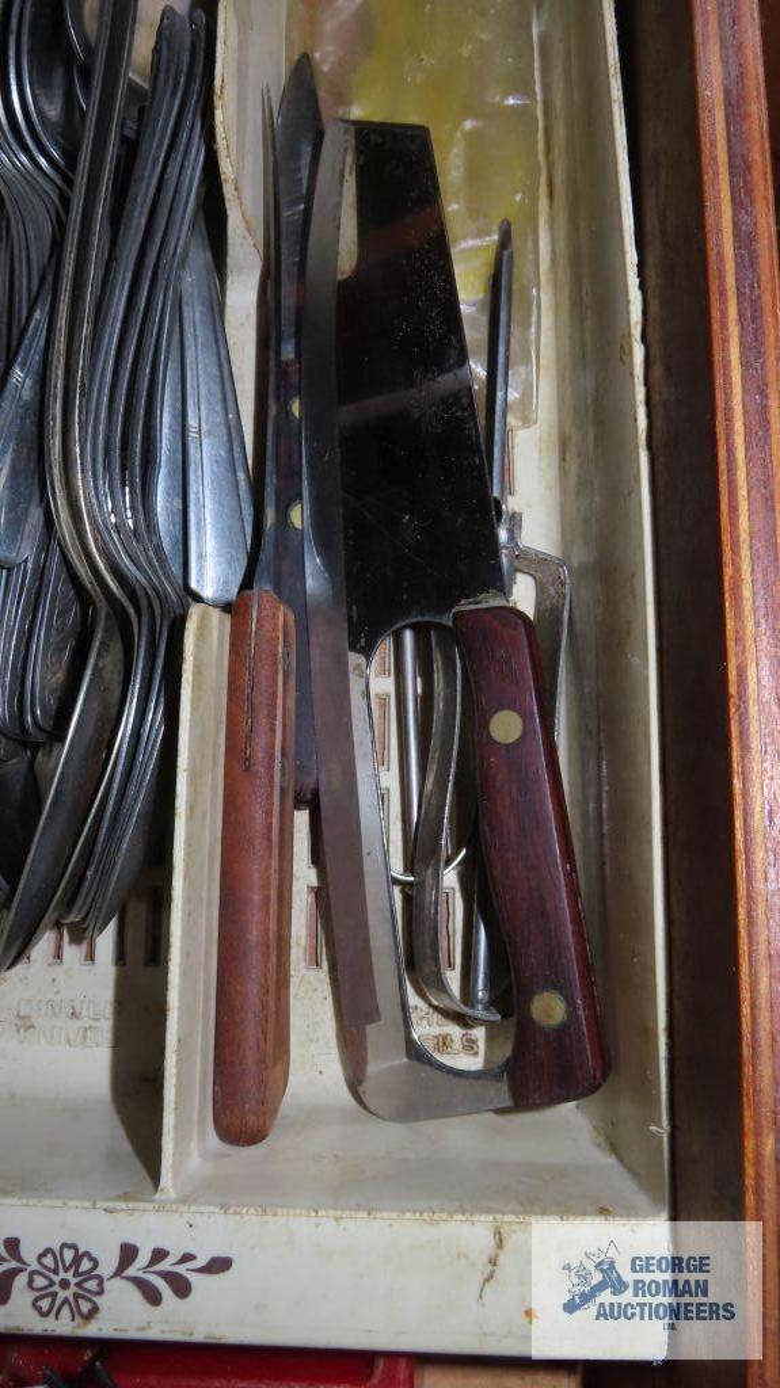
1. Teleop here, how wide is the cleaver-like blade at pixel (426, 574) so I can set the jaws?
It's about 5.1 centimetres across.
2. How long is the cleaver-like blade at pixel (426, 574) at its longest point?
23.9 centimetres end to end.
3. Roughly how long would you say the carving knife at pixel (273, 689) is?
Looks like 24.1 centimetres.
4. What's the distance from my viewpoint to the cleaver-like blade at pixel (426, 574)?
Estimated at 26.3 centimetres.
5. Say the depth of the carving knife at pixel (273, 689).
It's 24.4 centimetres away.
